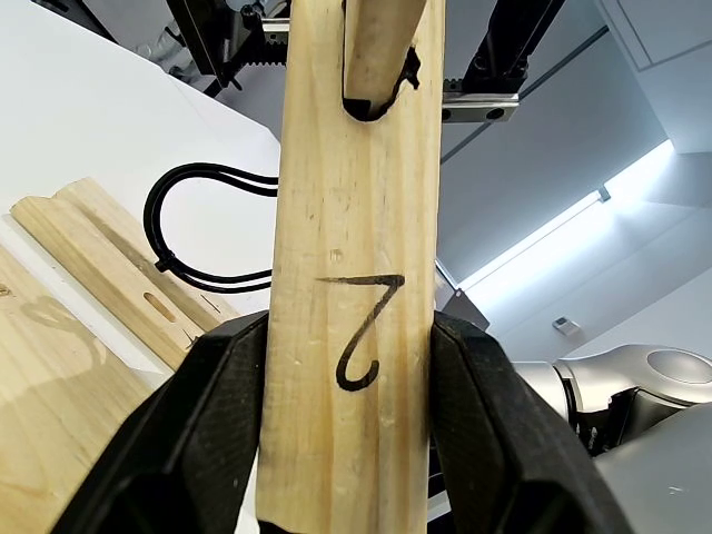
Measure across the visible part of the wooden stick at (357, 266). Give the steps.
Actual span ≈ 3.9 cm
Edge pixels: (275, 263), (433, 269)
Span in the image = √((433 − 275)² + (269 − 263)²) = 158 px
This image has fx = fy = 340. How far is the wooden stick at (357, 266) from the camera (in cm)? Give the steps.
Depth = focal length × actual span ÷ span in the image = 340 × 3.9 ÷ 158 = 8.4 cm
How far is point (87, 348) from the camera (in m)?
0.197
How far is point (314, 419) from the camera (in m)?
0.078
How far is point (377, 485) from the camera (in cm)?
7.6
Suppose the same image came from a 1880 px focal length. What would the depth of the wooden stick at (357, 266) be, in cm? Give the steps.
Depth = focal length × actual span ÷ span in the image = 1880 × 3.9 ÷ 158 = 46.4 cm
